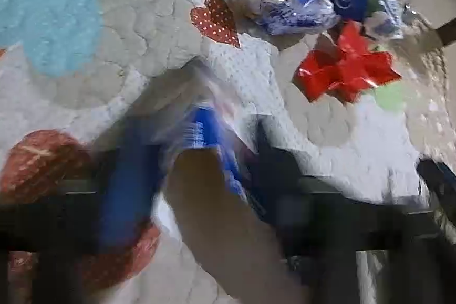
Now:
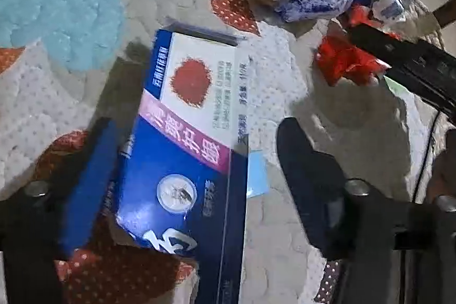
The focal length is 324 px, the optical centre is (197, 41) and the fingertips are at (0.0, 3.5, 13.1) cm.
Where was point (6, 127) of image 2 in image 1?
out of view
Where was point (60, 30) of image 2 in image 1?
[40, 35]
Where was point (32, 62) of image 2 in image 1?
[12, 63]
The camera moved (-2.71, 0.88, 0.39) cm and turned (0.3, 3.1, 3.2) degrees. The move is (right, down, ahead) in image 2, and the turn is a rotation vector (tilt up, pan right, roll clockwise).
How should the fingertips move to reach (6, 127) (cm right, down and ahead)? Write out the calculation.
Same point in image 1: out of view, so can't triangulate
Estimated depth: about 13.2 cm
Right of the camera: about -9.2 cm
Down from the camera: about 4.1 cm
Offset = (right, down, depth) - fingertips = (-9.2, 4.1, 13.2) - (0.0, 3.5, 13.1) = (-9.2, 0.6, 0.1) cm
Would closing now pinch that exact spot? no
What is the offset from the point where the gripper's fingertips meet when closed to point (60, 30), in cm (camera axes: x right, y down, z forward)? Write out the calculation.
Same point in image 1: (40, 35)
Lens distortion: too large to triangulate
Estimated depth: about 16.8 cm
Right of the camera: about -7.6 cm
Down from the camera: about -0.6 cm
Offset = (right, down, depth) - fingertips = (-7.6, -0.6, 16.8) - (0.0, 3.5, 13.1) = (-7.6, -4.1, 3.7) cm
Would closing now pinch that exact spot? no
